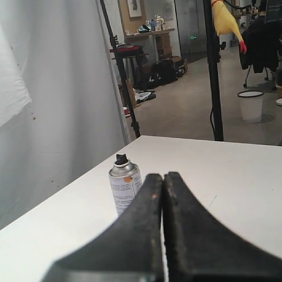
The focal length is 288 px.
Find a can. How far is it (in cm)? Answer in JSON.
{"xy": [124, 189], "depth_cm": 53.4}
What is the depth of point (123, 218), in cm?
8.0
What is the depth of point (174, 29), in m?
5.677
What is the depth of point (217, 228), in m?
0.075
